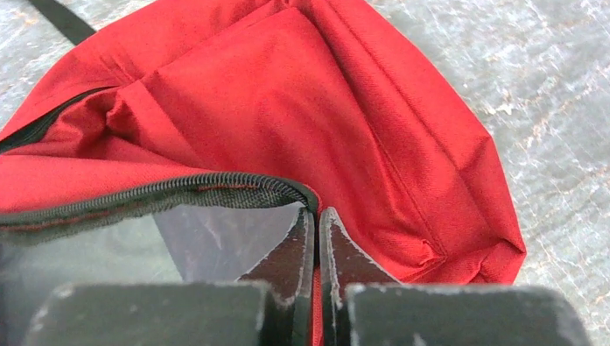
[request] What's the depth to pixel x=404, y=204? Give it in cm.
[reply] 28.6 cm
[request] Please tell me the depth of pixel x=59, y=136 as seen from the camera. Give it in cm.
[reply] 29.8 cm
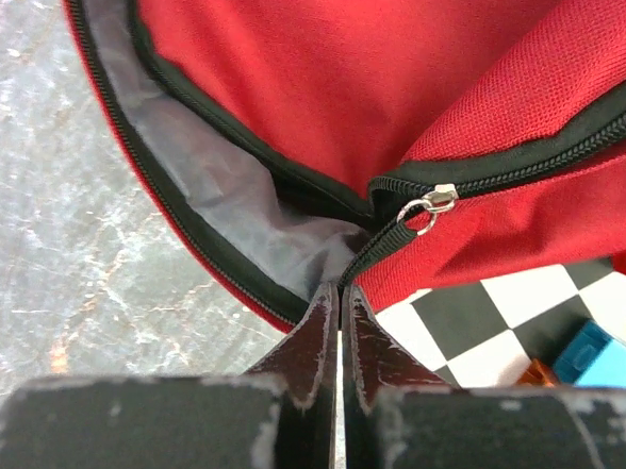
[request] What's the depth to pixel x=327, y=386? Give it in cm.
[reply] 7.3 cm
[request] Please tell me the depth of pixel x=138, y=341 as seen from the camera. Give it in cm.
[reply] 28.5 cm
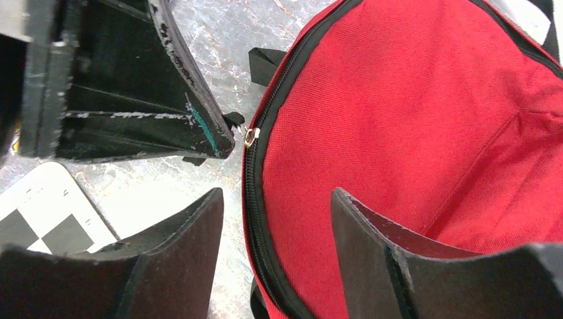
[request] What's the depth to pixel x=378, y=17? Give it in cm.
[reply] 20.0 cm
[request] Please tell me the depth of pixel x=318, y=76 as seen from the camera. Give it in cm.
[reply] 18.3 cm
